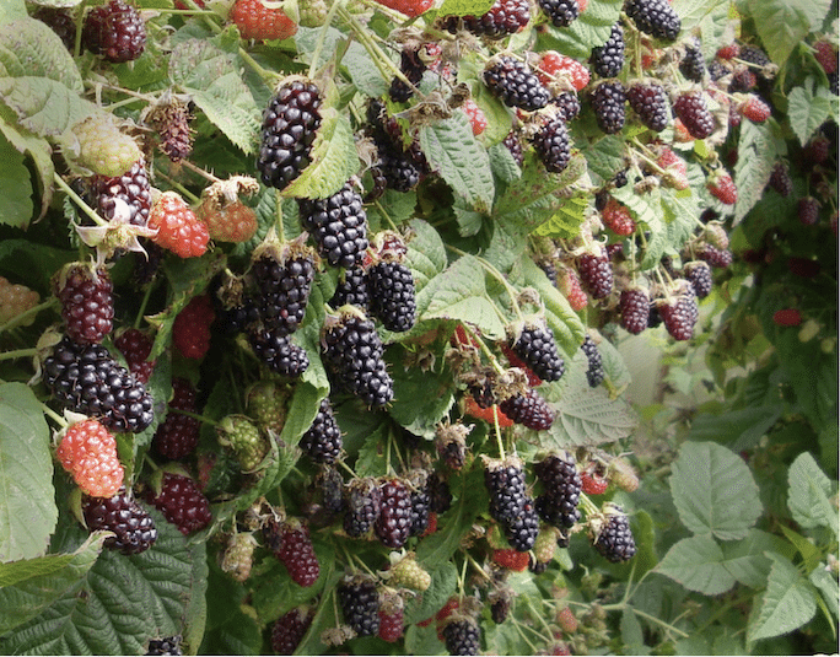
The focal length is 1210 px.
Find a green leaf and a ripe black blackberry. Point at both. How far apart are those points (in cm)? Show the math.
Green leaf: at (459, 160), depth ≈ 48.0 cm
Ripe black blackberry: at (289, 133), depth ≈ 38.1 cm
Gap across the image ≈ 5.7 cm
Depth gap = 48.0 − 38.1 = 9.9 cm
Total distance = √(gap across the image² + depth gap²) = √(5.7² + 9.9²) = 11.4 cm
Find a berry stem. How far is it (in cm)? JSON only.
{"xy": [79, 202], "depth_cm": 37.1}
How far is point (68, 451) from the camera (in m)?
0.391
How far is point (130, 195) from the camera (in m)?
0.379
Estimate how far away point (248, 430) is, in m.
0.475
